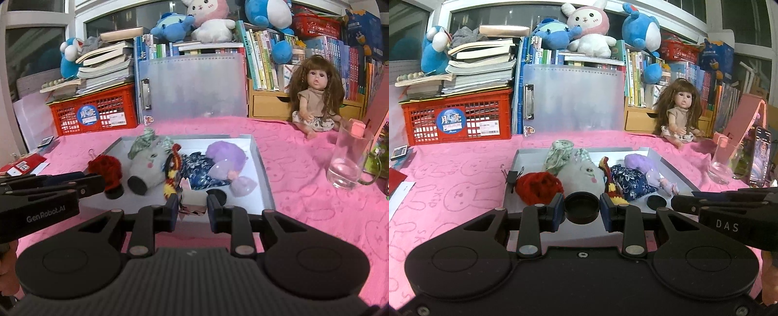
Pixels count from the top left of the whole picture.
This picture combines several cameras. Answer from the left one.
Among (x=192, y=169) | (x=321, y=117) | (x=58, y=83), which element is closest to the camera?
(x=192, y=169)

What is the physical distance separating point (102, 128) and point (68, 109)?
0.174m

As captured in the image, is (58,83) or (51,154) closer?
(51,154)

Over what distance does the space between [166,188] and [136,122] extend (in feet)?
1.291

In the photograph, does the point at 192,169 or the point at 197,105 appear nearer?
the point at 192,169

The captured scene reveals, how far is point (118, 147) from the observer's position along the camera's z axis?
0.391 meters

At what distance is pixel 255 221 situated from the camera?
84 mm

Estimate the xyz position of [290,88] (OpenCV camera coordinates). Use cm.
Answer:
(31.2, -20.9, 48.6)

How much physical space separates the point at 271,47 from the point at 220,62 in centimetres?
20.7

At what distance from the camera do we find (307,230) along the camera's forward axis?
6.1 centimetres

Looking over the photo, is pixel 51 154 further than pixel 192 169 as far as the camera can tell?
Yes

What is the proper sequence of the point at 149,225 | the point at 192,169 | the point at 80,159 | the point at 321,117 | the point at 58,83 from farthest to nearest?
the point at 58,83 > the point at 321,117 > the point at 80,159 > the point at 192,169 > the point at 149,225

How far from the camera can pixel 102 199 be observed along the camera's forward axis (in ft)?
0.870

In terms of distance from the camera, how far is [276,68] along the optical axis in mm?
532

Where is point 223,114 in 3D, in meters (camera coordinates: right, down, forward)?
(0.098, -0.124, 0.546)

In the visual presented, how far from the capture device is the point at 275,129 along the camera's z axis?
18.23 inches

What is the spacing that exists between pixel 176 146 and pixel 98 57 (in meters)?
0.426

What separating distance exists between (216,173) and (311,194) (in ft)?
0.517

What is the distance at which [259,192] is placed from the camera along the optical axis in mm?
254

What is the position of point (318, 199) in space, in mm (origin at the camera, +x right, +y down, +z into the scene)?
(194, 70, 223)

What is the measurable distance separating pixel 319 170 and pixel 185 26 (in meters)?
0.561

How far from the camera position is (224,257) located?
0.172 feet

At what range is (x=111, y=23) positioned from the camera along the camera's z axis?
0.634 m
